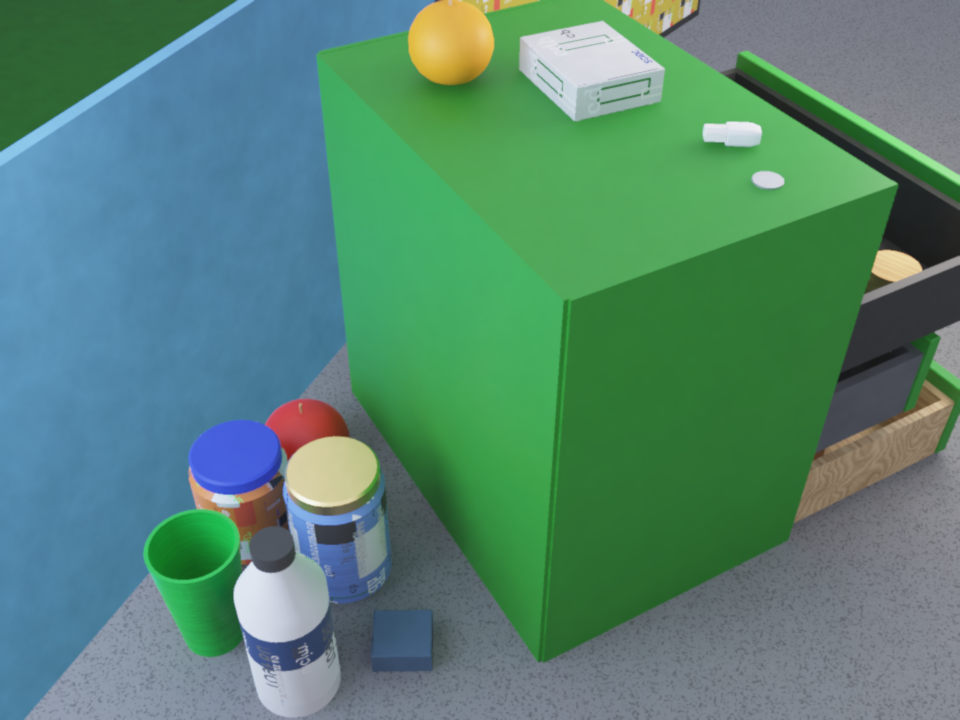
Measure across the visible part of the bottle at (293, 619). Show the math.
True size ≈ 6.3 cm
Edges: (241, 628), (331, 614)
Size in the image = √((331 − 241)² + (628 − 614)²) = 91 px
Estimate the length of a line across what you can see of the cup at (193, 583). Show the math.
True size ≈ 11.7 cm
Edges: (192, 510), (194, 652)
Size in the image = √((194 − 192)² + (652 − 510)²) = 142 px
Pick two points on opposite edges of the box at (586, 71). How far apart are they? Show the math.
True size ≈ 8.7 cm
Edges: (533, 82), (650, 58)
Size in the image = √((650 − 533)² + (82 − 58)²) = 119 px
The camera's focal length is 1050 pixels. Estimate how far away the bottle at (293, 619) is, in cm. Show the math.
Depth = focal length × true size / size in the image = 1050 × 6.3 / 91 = 72.7 cm
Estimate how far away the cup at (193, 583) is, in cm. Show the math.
Depth = focal length × true size / size in the image = 1050 × 11.7 / 142 = 86.5 cm
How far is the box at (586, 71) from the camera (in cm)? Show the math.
Depth = focal length × true size / size in the image = 1050 × 8.7 / 119 = 76.8 cm
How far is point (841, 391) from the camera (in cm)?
83.9
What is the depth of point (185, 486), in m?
1.597
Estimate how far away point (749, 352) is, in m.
0.720
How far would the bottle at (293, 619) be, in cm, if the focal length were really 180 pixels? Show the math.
Depth = focal length × true size / size in the image = 180 × 6.3 / 91 = 12.5 cm
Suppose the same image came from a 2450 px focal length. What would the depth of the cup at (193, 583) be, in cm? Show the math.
Depth = focal length × true size / size in the image = 2450 × 11.7 / 142 = 201.9 cm
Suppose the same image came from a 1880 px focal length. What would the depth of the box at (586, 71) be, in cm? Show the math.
Depth = focal length × true size / size in the image = 1880 × 8.7 / 119 = 137.4 cm
